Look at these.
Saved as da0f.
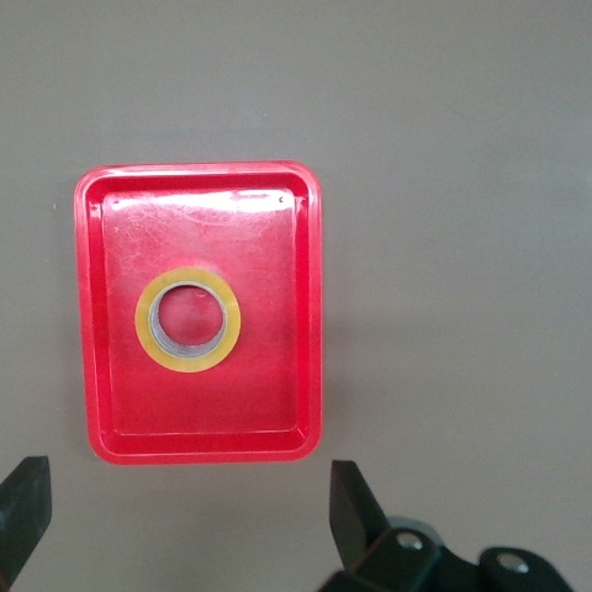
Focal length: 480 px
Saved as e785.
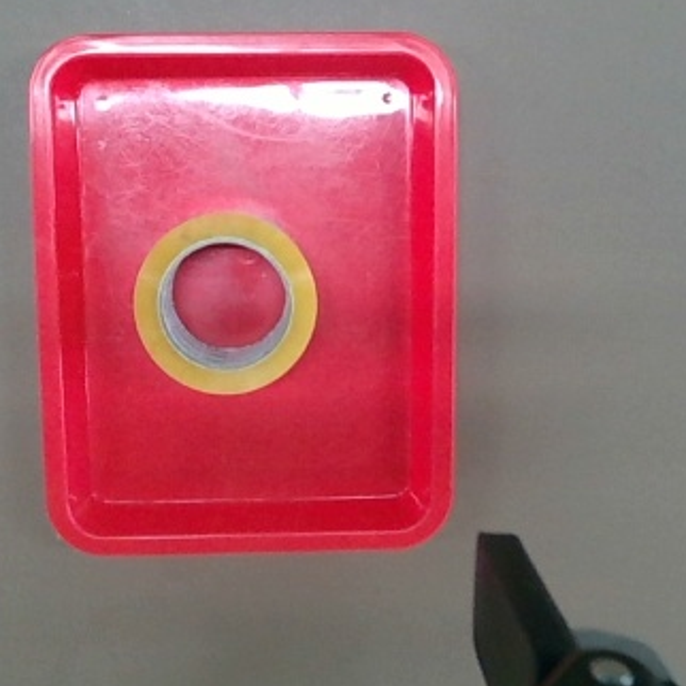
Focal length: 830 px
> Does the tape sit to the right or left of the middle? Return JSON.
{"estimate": "left"}
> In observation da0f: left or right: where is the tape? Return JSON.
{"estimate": "left"}
